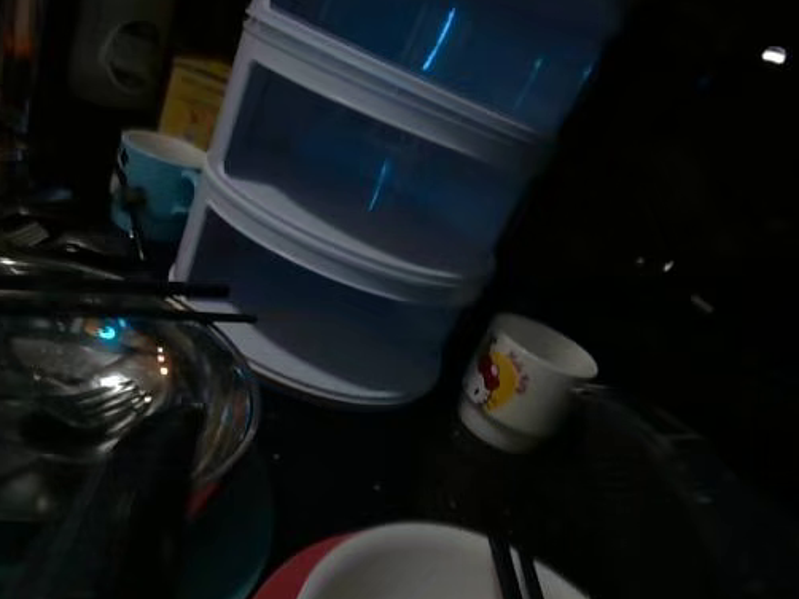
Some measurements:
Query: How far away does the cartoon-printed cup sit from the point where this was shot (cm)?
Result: 44.9
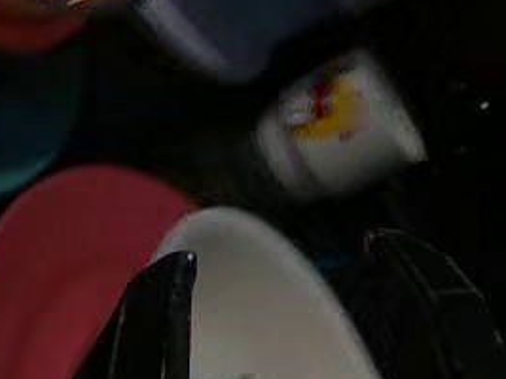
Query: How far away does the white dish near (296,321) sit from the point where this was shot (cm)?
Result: 27.3
